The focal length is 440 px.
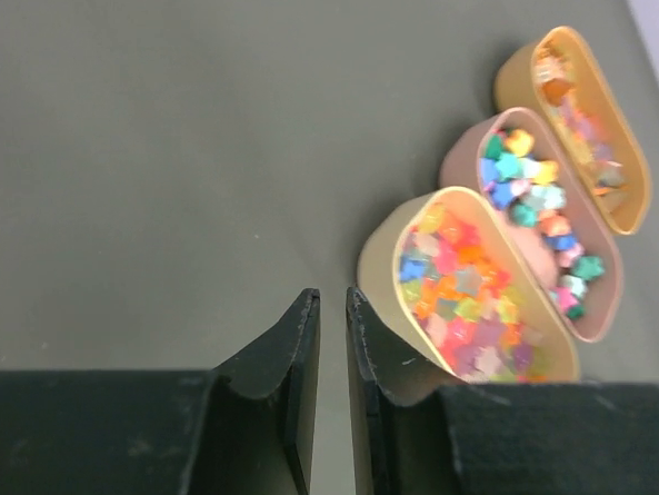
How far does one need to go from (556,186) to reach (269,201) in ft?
0.804

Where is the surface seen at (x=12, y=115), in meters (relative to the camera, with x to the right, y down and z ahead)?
(-0.140, -0.058, 0.189)

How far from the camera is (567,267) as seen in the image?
0.385 metres

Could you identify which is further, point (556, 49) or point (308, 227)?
point (556, 49)

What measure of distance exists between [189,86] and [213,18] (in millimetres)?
46

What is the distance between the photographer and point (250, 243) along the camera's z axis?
0.241m

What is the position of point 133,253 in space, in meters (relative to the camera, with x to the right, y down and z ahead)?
(-0.095, 0.003, 0.209)

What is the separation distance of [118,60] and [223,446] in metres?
0.228

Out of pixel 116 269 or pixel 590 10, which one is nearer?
pixel 116 269

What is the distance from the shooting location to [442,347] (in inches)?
11.11

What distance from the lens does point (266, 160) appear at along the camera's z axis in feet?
0.826

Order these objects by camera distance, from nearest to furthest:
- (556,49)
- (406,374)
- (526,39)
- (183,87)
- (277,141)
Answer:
(406,374)
(183,87)
(277,141)
(556,49)
(526,39)

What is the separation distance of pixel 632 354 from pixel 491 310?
0.260 metres

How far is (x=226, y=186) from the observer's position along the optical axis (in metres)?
0.238

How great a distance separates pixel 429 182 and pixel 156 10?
0.206 metres

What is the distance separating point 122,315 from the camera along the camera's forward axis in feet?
0.667

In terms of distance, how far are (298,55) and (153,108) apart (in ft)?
0.329

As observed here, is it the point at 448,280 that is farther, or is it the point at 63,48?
the point at 448,280

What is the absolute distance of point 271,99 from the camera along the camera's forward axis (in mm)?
258

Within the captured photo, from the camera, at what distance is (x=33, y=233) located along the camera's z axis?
0.189 metres

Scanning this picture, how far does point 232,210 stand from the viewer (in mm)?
238

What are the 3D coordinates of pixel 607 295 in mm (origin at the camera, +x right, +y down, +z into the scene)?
(235, 40, 365)

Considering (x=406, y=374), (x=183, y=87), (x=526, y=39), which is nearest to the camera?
(x=406, y=374)
